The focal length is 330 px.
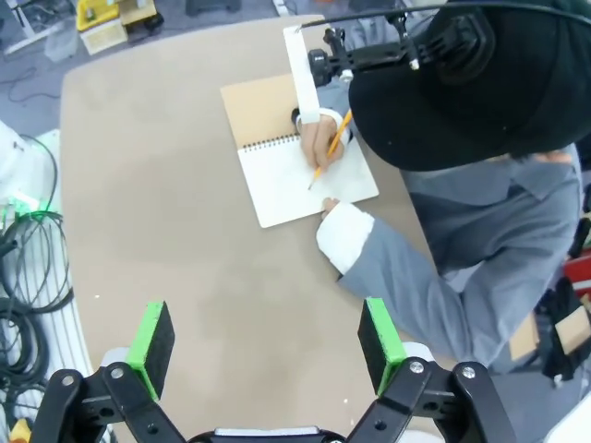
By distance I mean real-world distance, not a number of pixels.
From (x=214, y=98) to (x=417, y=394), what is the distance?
0.594 metres

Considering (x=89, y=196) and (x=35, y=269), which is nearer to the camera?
(x=89, y=196)

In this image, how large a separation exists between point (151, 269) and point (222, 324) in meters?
0.138

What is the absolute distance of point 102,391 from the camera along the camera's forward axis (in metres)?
0.080

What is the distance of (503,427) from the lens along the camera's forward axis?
64 mm

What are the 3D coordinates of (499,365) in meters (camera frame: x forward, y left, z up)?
(1.007, -0.748, -0.502)

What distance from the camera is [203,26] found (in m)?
1.696

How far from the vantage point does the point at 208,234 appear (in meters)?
0.508

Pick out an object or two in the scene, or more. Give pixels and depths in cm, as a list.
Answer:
- notebook [346,185]: 55.6 cm

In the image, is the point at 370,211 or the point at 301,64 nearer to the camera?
the point at 301,64

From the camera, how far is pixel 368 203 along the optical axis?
556mm

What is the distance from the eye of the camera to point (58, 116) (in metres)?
1.419

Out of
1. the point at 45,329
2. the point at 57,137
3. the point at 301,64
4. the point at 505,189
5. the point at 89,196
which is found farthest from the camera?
the point at 57,137

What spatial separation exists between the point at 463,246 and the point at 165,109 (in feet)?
1.912

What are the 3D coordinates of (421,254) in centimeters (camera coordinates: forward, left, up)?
(54.8, -21.5, -4.4)

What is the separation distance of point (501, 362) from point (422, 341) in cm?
81.8

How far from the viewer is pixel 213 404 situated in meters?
0.445

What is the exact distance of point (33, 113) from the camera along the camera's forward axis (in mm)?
1406
